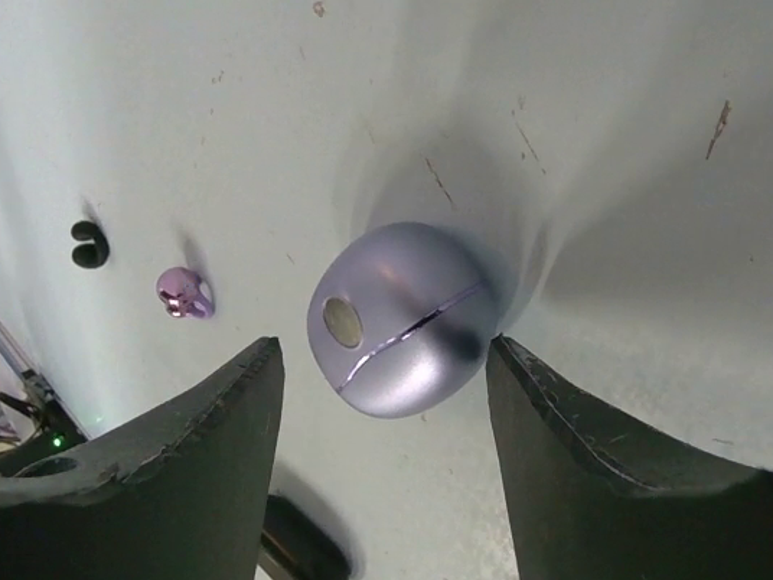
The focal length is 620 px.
- Which way, right or left, must a person slide the black earbud in this image to put it in line with the gripper?
- right
- Compared with the shiny lilac-grey oval charging case at (405, 306), is the black earbud farther from the camera or closer to it?
- farther
- quick one: does the black earbud move right or left to get to the shiny lilac-grey oval charging case at (405, 306)?
- right
